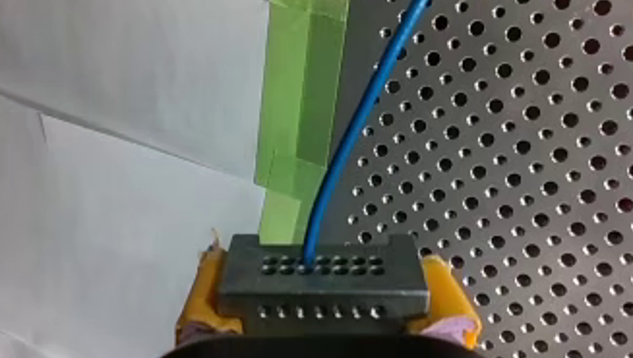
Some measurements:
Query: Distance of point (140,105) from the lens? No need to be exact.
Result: Approximately 17 in
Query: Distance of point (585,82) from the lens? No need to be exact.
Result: Approximately 13 in
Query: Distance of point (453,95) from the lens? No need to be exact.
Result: Approximately 13 in
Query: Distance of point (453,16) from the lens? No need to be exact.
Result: Approximately 13 in
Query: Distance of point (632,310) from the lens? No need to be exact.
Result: Approximately 13 in
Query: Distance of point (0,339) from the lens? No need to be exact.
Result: Approximately 23 in
